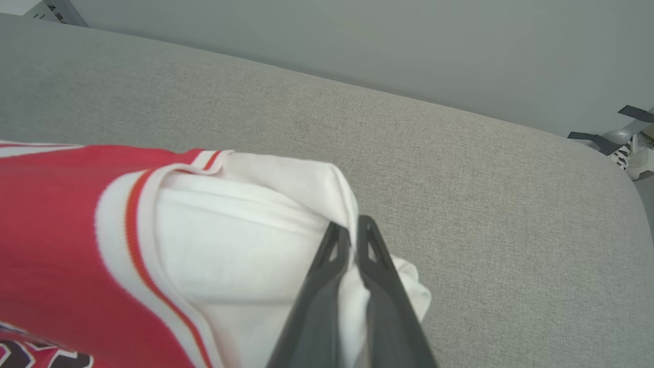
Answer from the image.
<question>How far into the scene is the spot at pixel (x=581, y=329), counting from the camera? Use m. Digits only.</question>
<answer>0.238</answer>
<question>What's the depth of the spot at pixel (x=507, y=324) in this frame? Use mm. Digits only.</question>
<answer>237</answer>
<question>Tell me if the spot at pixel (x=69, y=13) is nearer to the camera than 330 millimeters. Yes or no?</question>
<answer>No</answer>
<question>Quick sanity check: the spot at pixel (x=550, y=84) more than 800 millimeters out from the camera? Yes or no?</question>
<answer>No</answer>
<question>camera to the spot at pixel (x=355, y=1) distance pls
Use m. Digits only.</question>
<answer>0.457</answer>
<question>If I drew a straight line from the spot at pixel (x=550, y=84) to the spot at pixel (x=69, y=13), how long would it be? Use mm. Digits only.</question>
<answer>1006</answer>
